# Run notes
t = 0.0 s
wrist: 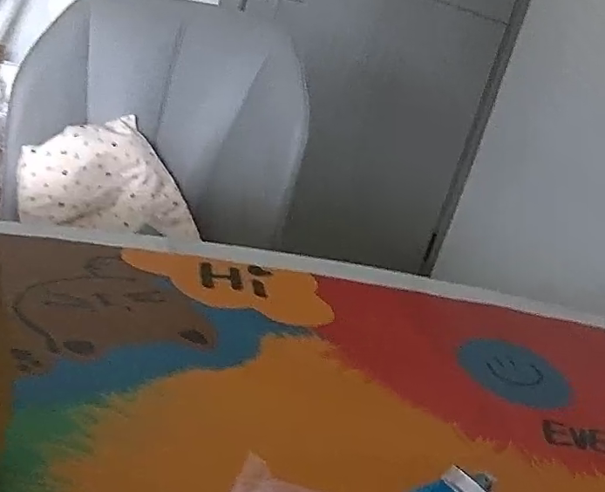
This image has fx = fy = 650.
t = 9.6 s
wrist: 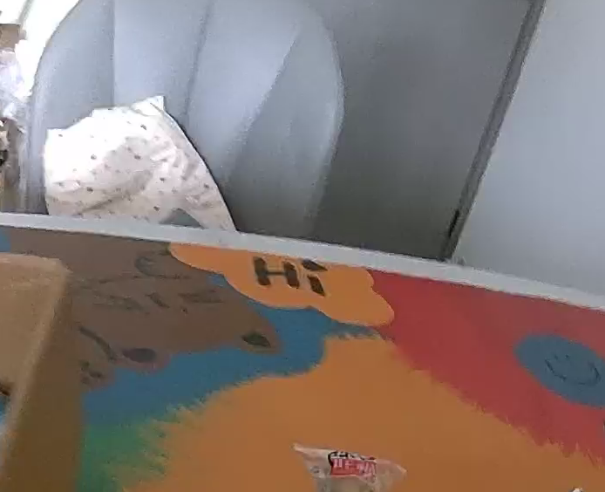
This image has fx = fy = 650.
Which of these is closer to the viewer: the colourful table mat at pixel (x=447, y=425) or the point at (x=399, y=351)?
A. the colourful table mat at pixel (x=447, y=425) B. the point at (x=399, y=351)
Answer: A. the colourful table mat at pixel (x=447, y=425)
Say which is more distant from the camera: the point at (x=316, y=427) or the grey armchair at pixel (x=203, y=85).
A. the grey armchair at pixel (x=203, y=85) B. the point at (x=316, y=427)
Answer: A. the grey armchair at pixel (x=203, y=85)
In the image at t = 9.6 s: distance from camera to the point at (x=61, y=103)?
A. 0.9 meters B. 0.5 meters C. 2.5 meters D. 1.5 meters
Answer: A. 0.9 meters
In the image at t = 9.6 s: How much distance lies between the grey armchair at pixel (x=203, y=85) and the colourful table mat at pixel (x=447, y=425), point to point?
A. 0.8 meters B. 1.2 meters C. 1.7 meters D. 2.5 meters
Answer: A. 0.8 meters
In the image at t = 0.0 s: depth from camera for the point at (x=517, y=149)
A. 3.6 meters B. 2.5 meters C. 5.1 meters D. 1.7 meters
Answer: D. 1.7 meters
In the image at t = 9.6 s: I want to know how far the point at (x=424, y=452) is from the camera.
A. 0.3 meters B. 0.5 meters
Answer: A. 0.3 meters
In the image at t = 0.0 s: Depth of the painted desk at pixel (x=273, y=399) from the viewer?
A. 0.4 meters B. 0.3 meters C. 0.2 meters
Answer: A. 0.4 meters
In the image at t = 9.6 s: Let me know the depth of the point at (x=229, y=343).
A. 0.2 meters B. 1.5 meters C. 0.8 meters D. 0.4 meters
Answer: D. 0.4 meters
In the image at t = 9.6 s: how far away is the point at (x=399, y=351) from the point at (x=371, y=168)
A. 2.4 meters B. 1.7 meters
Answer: B. 1.7 meters
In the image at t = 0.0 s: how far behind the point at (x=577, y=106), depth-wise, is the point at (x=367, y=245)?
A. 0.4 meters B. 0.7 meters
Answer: B. 0.7 meters
